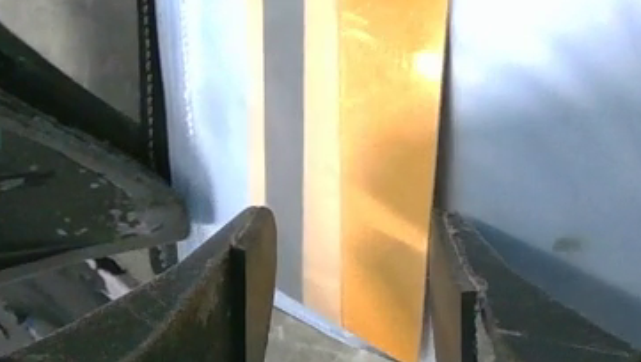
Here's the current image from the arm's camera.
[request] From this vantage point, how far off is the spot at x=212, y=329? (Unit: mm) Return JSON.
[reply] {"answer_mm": 104}
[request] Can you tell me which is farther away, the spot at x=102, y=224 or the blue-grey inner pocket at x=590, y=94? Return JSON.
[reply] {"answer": "spot at x=102, y=224"}
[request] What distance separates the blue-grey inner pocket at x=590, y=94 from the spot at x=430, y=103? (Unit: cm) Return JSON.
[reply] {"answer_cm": 3.3}
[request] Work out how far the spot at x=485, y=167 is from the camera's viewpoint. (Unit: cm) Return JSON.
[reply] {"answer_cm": 14.3}
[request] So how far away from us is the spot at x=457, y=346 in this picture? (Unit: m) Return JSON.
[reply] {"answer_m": 0.102}
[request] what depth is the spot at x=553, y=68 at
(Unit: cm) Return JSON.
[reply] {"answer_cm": 12.6}
